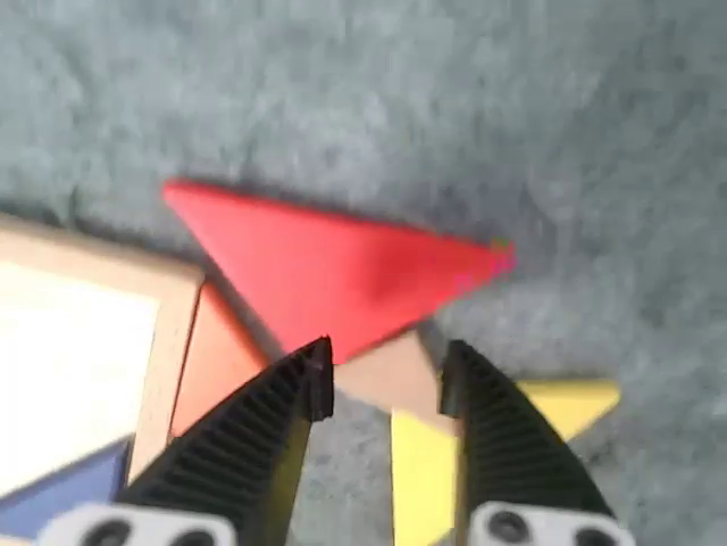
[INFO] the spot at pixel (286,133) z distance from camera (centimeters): 13.7
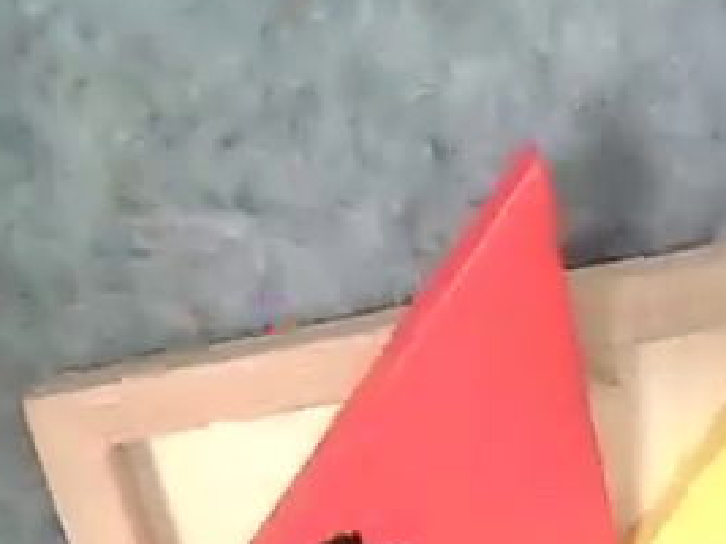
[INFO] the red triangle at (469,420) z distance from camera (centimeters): 16.3
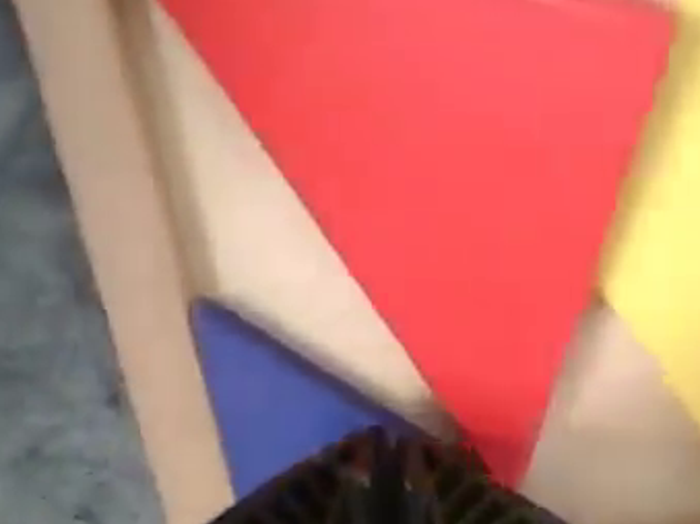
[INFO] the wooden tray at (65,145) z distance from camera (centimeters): 12.1
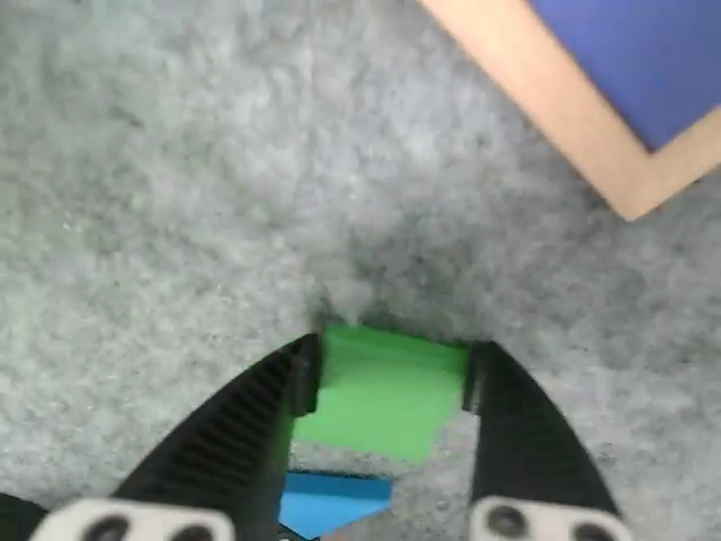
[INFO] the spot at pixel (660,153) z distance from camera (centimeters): 8.2
